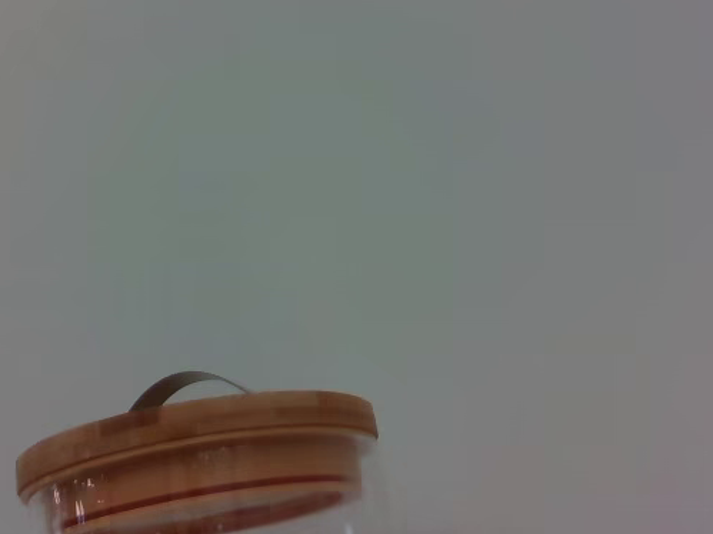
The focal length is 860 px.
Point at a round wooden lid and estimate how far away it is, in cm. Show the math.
Position in the image: (147, 431)
Edge pixels: (17, 460), (359, 398)
Span in pixels = sqrt((359 - 17)^2 + (460 - 398)^2) = 348 px
Real span ≈ 13.3 cm
Depth = focal length * real span / span in pixels = 860 * 13.3 / 348 = 32.9 cm
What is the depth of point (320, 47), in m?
0.510
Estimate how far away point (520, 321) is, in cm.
43.8
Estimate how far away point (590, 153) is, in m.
0.445
